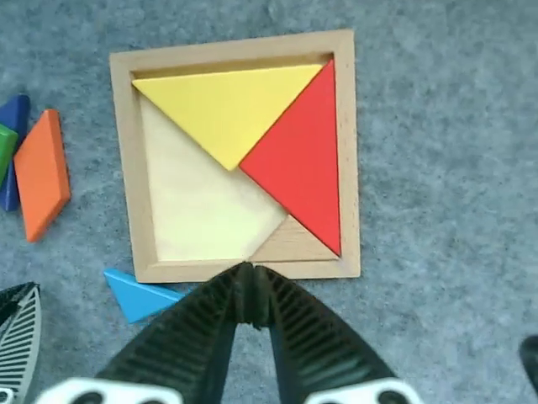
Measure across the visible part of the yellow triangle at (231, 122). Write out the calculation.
True span: about 4.5 cm
Edges: (227, 72), (235, 168)
Span in pixels = sqrt((235 - 227)^2 + (168 - 72)^2) = 96 px
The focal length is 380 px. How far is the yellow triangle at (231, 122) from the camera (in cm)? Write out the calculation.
Depth = focal length * true span / span in pixels = 380 * 4.5 / 96 = 17.8 cm
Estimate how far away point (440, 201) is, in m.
0.182
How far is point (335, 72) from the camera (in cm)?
17.3
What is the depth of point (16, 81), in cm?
20.5
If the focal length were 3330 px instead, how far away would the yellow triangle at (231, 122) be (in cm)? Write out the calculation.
Depth = focal length * true span / span in pixels = 3330 * 4.5 / 96 = 156.1 cm
